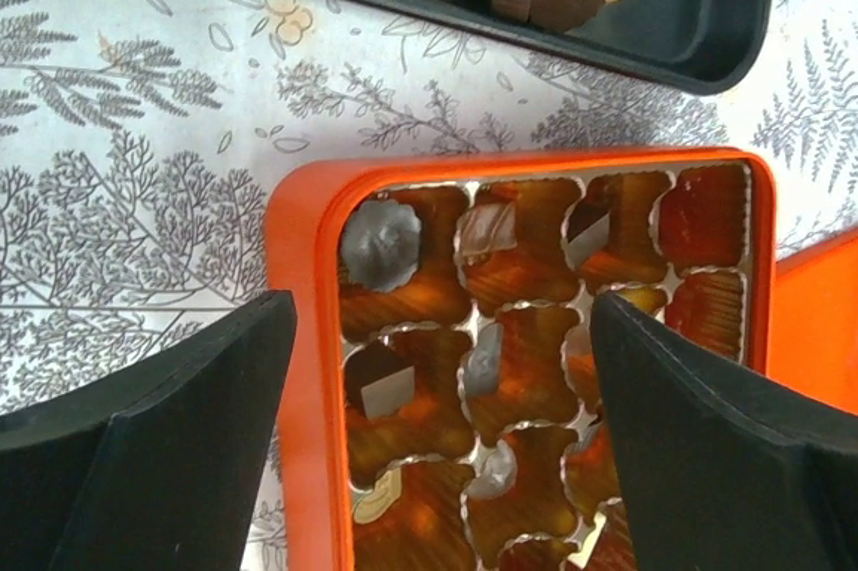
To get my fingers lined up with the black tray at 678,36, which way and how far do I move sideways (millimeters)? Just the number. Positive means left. -105
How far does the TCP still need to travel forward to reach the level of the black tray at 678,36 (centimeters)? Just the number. 17
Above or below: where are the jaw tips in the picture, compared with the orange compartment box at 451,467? above
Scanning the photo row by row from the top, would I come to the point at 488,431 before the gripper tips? no
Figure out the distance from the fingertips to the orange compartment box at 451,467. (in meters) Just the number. 0.09
